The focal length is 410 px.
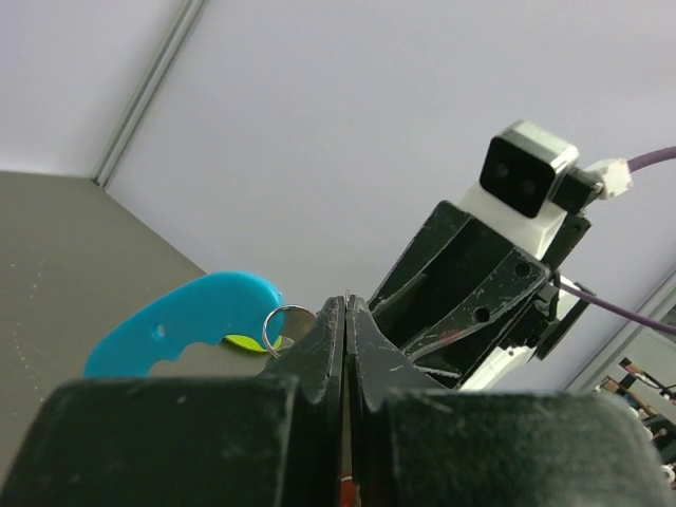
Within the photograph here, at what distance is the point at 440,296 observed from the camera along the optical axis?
23.4cm

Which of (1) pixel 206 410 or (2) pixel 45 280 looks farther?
(2) pixel 45 280

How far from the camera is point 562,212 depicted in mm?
227

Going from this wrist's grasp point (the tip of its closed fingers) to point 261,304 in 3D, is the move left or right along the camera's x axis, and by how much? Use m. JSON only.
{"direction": "left", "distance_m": 0.032}

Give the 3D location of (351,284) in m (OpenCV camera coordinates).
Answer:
(0.015, 0.059, 0.802)

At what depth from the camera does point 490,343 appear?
22.6 cm

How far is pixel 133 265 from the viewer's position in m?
0.674

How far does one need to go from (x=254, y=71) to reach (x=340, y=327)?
813mm

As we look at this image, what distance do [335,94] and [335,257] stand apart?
308mm

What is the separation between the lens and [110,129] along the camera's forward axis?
2.825 feet

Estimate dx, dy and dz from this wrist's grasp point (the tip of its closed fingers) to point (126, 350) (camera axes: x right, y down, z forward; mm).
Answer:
(-95, 22, 28)

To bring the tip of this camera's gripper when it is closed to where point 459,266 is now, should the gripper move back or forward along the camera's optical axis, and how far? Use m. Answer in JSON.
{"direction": "forward", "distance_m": 0.084}

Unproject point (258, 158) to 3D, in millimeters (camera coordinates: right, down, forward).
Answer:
(-170, -190, 823)

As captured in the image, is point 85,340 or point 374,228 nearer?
point 85,340

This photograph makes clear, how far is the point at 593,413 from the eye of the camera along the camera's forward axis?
32mm

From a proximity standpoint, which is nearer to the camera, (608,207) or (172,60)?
(608,207)

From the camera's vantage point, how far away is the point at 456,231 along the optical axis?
232mm

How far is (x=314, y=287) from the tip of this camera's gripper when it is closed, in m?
0.676

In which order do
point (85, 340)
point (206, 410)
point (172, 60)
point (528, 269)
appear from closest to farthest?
point (206, 410) → point (528, 269) → point (85, 340) → point (172, 60)

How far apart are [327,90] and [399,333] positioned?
651mm

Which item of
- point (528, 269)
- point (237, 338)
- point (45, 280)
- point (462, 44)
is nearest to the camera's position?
point (528, 269)

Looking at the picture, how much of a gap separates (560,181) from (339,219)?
593 mm

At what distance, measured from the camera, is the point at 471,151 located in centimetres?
72.8

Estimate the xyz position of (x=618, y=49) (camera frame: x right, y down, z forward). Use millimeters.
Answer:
(444, -331, 659)

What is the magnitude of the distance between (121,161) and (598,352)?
1.028m

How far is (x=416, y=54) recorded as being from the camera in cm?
73.3

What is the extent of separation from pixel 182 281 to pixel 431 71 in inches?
22.72
